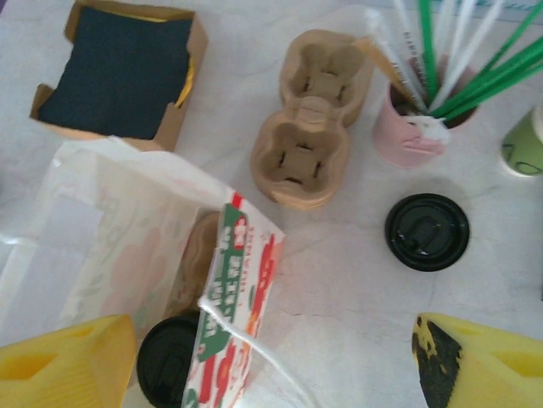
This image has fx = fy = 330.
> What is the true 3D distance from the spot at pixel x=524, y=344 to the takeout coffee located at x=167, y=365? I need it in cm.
30.6
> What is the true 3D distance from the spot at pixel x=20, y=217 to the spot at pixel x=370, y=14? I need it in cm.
55.5
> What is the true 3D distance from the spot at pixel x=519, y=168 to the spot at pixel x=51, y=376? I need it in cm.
48.7
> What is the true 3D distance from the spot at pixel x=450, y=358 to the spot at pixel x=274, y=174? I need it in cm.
34.8
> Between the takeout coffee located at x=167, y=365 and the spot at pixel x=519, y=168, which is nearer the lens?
takeout coffee located at x=167, y=365
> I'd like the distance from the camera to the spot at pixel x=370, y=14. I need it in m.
0.278
